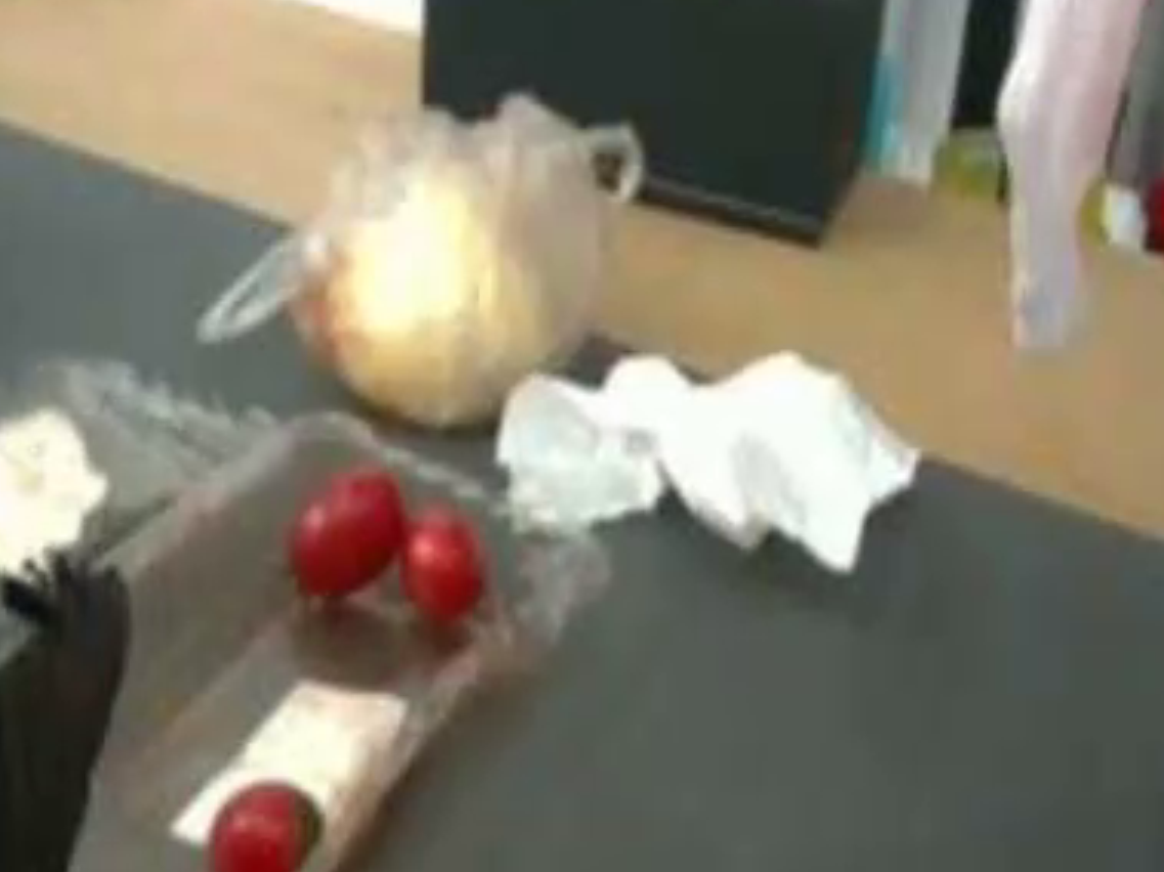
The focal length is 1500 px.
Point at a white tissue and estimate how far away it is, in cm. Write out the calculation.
Pixel: (769, 446)
Opposite edges: (504, 414), (911, 478)
Size in pixels = sqrt((911 - 504)^2 + (478 - 414)^2) = 412 px
True size: about 13.6 cm
Distance from the camera = focal length * true size / size in pixels = 1500 * 13.6 / 412 = 49.5 cm
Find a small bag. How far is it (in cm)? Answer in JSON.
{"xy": [440, 277], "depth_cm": 49.3}
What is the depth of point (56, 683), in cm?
10.8
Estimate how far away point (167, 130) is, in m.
0.710
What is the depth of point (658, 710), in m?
0.399
